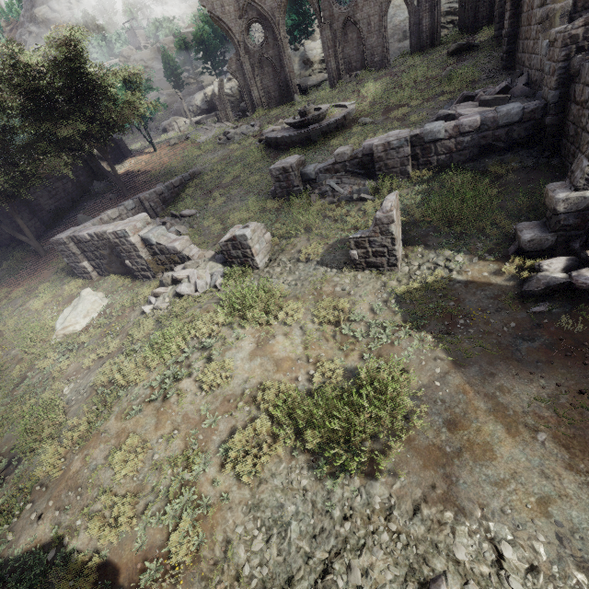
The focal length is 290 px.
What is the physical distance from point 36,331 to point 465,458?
15.1m

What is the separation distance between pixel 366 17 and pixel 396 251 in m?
27.2

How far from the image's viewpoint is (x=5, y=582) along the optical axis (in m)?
5.05

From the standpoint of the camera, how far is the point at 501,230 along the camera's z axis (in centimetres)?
812

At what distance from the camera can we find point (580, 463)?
445cm

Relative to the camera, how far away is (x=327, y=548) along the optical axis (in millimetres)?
4684

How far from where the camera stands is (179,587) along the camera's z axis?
4.61m

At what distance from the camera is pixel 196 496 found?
541cm

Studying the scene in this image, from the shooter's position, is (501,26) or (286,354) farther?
(501,26)

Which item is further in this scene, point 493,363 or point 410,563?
point 493,363

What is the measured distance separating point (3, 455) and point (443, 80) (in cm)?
2522

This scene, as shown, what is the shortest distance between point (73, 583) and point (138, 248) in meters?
10.2

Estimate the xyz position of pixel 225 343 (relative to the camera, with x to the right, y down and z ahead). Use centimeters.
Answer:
(-183, 130, 775)

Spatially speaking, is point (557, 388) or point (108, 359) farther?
point (108, 359)

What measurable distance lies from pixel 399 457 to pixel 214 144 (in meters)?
27.8

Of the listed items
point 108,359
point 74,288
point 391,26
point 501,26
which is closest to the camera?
point 108,359

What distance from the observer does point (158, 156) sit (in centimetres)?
2919

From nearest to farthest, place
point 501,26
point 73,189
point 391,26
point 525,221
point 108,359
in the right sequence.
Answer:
point 525,221 → point 108,359 → point 501,26 → point 73,189 → point 391,26

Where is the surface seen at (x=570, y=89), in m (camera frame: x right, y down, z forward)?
(7.85, -5.83, 8.39)

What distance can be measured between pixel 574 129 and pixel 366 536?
11.2 metres

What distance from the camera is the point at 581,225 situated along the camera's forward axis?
6.55 m

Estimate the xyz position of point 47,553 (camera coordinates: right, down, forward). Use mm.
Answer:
(-4369, 4581, 5207)

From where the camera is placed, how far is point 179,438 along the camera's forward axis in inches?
246
